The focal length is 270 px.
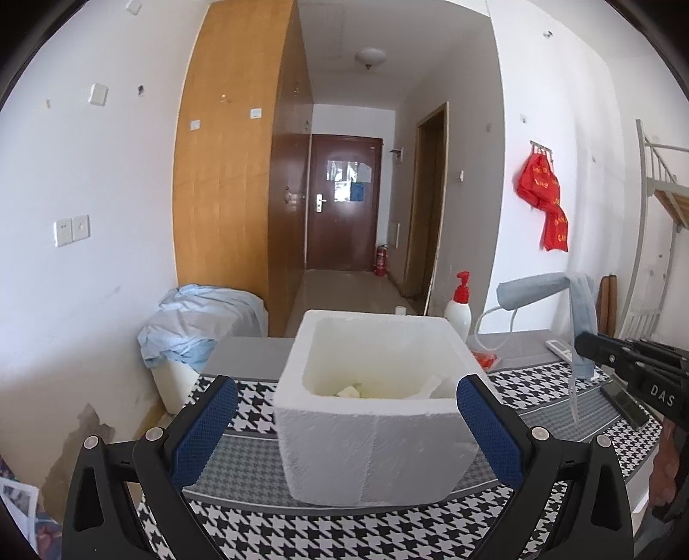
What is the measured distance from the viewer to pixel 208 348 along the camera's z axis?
988 mm

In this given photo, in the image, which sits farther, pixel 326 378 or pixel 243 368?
pixel 243 368

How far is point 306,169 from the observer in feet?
10.322

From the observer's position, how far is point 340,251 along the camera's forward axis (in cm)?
391.8

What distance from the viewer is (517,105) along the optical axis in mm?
1004

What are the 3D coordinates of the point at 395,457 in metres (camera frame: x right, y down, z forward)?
(0.040, 0.128, 0.186)

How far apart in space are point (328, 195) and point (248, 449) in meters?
3.734

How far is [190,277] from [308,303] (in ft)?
4.761

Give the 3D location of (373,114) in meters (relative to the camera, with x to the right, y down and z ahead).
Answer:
(0.394, -2.740, 3.204)

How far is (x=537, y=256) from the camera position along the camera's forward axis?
4.439ft

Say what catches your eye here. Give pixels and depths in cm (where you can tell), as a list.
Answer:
- mask (581, 318)
- white foam box (378, 410): 17.1 cm
- blue liner (193, 328): 103.5 cm

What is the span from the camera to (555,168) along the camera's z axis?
114.2 centimetres

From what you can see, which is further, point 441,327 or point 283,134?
point 283,134

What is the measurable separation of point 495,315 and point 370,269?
2.698m

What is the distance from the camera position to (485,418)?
3.17 inches

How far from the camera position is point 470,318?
418 mm

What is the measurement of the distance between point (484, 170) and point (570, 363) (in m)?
1.355

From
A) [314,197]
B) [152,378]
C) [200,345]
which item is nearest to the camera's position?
[200,345]
